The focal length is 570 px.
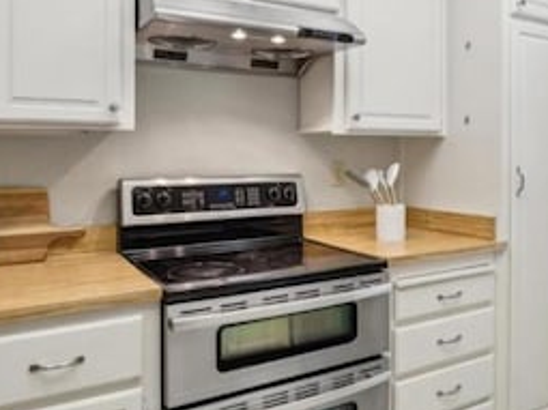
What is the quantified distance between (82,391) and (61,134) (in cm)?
93

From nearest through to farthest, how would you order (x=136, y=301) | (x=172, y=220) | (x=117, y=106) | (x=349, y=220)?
(x=136, y=301) → (x=117, y=106) → (x=172, y=220) → (x=349, y=220)

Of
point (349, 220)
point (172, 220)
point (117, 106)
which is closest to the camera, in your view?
point (117, 106)

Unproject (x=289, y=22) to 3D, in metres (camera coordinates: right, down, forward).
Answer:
(0.06, -0.64, 1.95)

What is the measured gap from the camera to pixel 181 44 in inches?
85.6

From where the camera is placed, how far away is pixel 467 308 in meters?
2.26

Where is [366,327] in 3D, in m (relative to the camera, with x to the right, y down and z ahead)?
(0.33, 0.42, 1.97)

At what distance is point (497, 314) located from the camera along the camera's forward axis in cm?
236

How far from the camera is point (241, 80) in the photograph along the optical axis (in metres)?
2.41

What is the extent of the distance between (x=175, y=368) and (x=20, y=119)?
87 centimetres

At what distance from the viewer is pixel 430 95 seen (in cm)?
251

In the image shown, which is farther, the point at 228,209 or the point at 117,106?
the point at 228,209

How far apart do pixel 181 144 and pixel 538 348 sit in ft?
5.87

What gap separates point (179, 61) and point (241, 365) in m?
1.19

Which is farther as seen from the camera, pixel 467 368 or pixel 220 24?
pixel 467 368

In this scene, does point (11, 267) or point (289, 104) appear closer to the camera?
point (11, 267)

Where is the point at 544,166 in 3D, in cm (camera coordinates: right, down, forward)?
(122, -18, 243)

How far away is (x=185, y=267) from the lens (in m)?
1.97

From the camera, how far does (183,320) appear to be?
1.62m

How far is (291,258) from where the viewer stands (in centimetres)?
207

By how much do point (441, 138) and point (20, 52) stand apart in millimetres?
1776

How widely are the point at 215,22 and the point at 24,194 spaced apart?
0.89 m

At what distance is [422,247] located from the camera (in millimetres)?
2200
